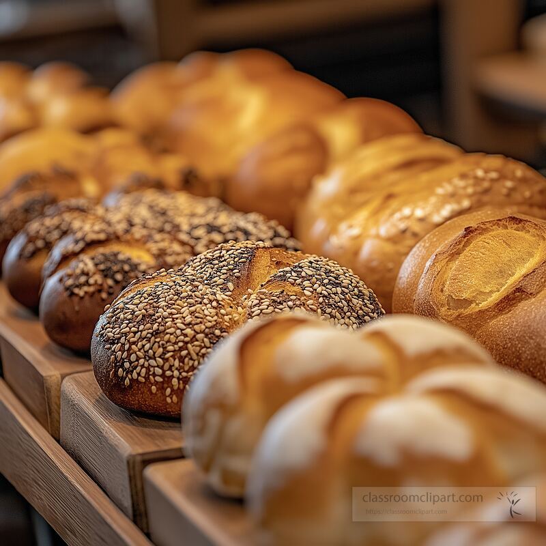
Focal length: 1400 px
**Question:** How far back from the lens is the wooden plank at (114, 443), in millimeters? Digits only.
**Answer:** 615

